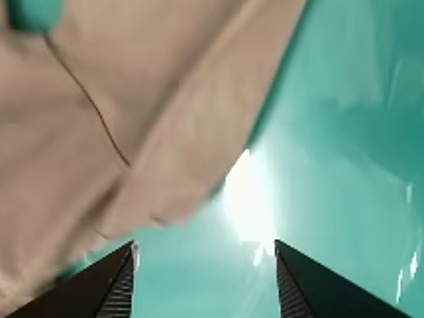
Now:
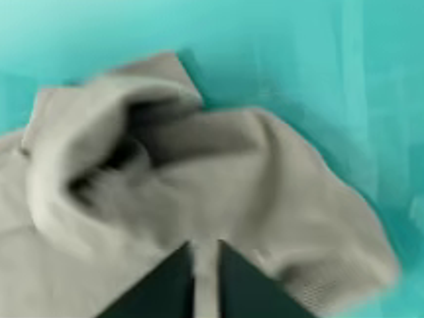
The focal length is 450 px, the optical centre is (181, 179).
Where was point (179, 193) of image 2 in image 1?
out of view
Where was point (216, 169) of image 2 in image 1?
out of view
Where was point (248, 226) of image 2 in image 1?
out of view
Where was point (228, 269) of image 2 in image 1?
on the gripper
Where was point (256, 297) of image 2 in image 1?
on the gripper
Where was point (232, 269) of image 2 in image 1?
on the gripper
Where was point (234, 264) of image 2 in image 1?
on the gripper
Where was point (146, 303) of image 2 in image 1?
on the gripper
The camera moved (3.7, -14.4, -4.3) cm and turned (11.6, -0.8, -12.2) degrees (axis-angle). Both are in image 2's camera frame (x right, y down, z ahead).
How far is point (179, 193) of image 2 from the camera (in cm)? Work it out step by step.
In image 1: out of view, so can't triangulate
Depth ≈ 27.3 cm
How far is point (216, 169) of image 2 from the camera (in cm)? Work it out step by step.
In image 1: out of view, so can't triangulate
Depth ≈ 26.8 cm
